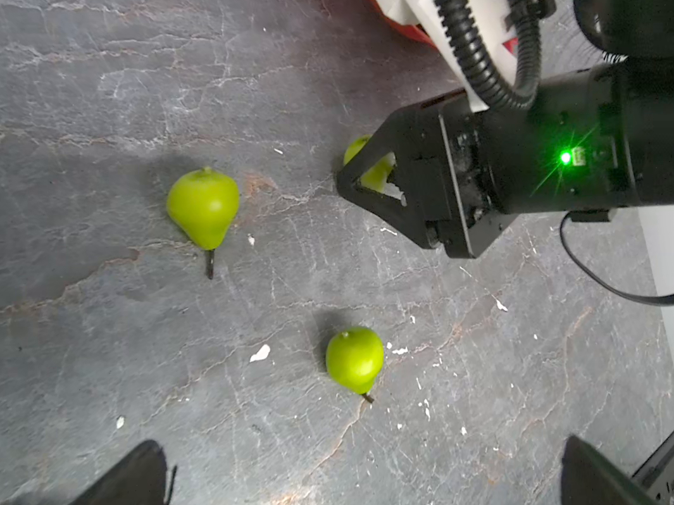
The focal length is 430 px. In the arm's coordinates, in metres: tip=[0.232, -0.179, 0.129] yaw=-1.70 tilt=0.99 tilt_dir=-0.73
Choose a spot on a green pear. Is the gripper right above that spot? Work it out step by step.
Green pear: pixel (354, 348)
Spot straight below the gripper: (174, 410)
Error right in the picture ≈ 0.080 m
Error up in the picture ≈ 0.024 m
Picture right, in the arm's axes = (cos(yaw), sin(yaw)) = (cos(-1.70), sin(-1.70)) = (-0.129, -0.992)
Picture up, in the arm's axes = (-sin(yaw), cos(yaw)) = (0.992, -0.129)
Move = error right · picture right + error up · picture up = 0.080 · (-0.129, -0.992) + 0.024 · (0.992, -0.129) = (0.013, -0.082) m
Goal = tip + move = (0.232, -0.179) + (0.013, -0.082) = (0.245, -0.261) m
Distance to move = √(0.013² + (-0.082)²) = 0.083 m
Lined up (within 0.02 m)? 0.083 ≥ 0.02, so no
